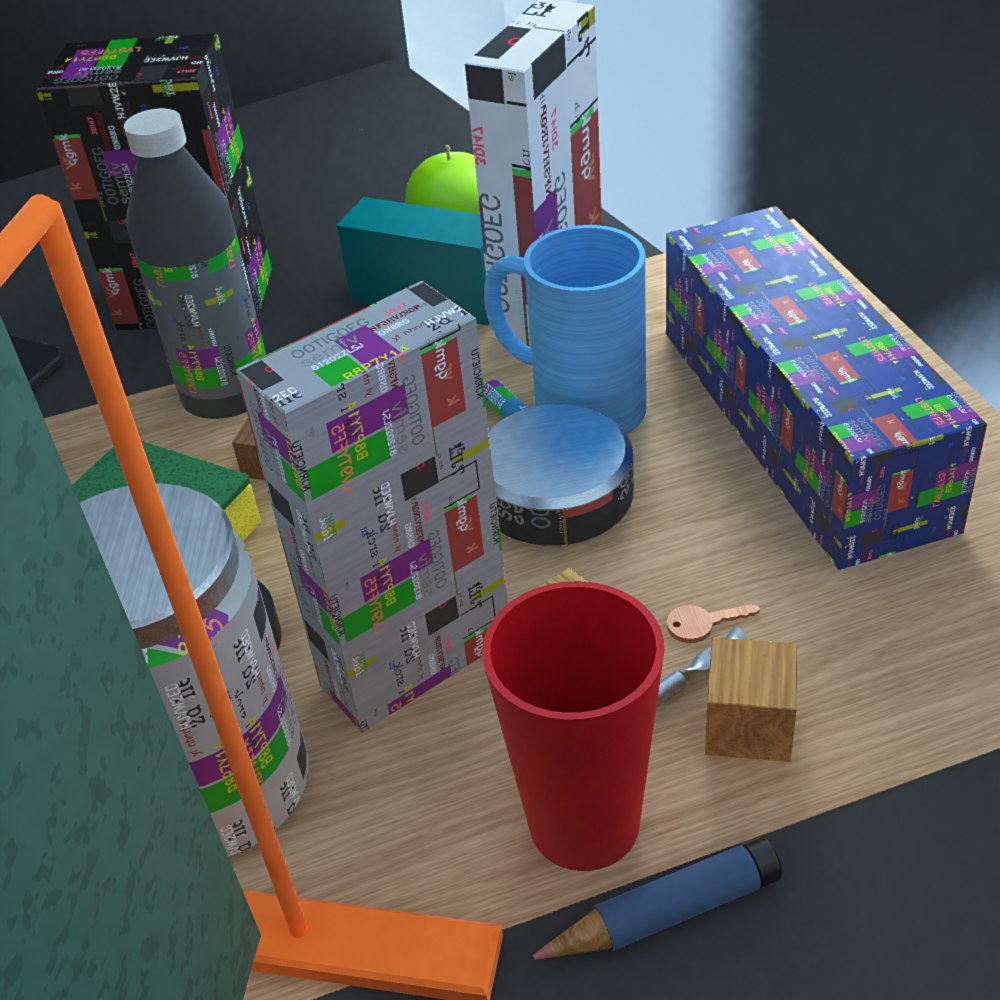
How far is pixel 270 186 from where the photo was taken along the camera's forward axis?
1013mm

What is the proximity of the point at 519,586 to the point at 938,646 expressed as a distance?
20.6cm

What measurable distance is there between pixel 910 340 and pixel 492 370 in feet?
0.84

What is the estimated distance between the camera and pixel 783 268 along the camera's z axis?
74.0 cm

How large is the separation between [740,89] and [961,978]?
0.78 meters

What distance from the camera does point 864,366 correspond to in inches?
26.31

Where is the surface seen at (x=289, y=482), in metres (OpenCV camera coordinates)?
(-0.083, -0.007, 0.521)

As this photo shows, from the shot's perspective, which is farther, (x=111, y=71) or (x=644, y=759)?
(x=111, y=71)

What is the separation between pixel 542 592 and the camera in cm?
51.5

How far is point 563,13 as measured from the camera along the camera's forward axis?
75.4 centimetres

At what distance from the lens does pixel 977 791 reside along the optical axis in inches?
22.28

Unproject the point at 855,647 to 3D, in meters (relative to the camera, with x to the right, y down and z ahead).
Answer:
(0.170, 0.070, 0.629)

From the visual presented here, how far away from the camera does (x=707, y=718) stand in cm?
57.3

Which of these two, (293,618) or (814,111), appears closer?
(293,618)

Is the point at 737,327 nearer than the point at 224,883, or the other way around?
the point at 224,883

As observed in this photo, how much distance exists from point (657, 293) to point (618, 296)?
0.18m

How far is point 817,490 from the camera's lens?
2.181ft
